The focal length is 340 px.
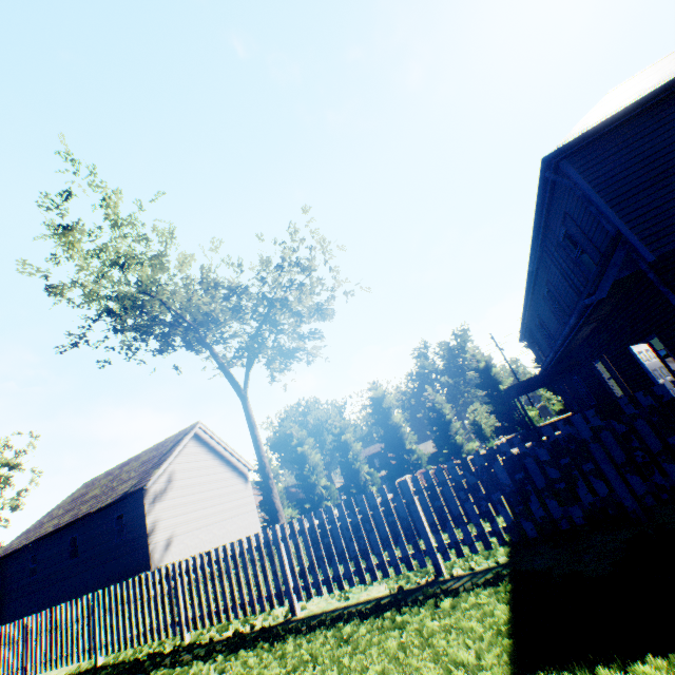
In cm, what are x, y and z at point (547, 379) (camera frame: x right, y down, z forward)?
(1231, 244, 1975)

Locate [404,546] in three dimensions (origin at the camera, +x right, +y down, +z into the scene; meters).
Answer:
(1.03, 3.23, 5.21)

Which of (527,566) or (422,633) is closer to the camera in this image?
(422,633)

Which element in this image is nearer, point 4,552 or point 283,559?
point 283,559

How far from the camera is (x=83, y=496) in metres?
28.3

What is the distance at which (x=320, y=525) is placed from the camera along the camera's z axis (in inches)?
231

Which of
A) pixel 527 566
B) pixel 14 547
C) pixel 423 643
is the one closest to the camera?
pixel 423 643

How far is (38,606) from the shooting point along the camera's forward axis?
23828 mm

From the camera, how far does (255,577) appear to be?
6160mm

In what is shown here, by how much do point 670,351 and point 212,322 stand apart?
2404cm

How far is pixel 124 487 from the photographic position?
23.6 meters

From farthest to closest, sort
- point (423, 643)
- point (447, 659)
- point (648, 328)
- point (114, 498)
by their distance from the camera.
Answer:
1. point (114, 498)
2. point (648, 328)
3. point (423, 643)
4. point (447, 659)

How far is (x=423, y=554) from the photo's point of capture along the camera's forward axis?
509 centimetres

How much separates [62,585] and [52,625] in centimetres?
2178

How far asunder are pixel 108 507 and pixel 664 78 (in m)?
33.1

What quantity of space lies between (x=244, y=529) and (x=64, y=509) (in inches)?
593

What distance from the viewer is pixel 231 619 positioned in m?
6.18

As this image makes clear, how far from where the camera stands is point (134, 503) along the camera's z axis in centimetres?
2202

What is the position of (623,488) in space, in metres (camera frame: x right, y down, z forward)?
(3.62, 1.91, 4.27)

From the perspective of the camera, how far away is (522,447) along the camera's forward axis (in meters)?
4.84

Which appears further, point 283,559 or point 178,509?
point 178,509

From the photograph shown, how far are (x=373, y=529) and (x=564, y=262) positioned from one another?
10.7 metres

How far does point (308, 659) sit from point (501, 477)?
10.9 feet
